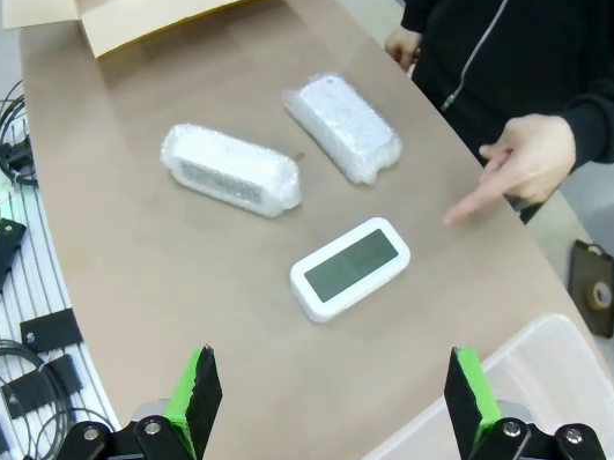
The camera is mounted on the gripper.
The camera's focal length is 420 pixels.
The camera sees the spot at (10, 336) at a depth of 56.9 cm.
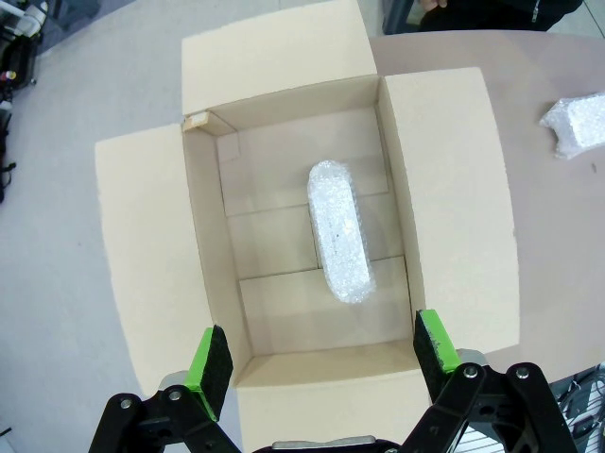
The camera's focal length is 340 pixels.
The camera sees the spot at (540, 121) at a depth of 41.2 cm.
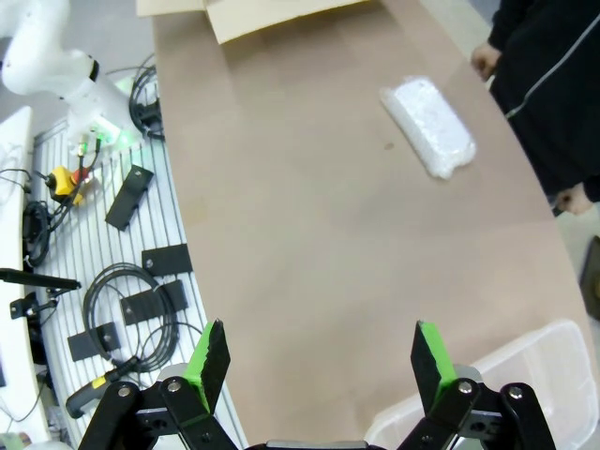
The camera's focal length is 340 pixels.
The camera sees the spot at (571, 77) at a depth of 38.2 cm.
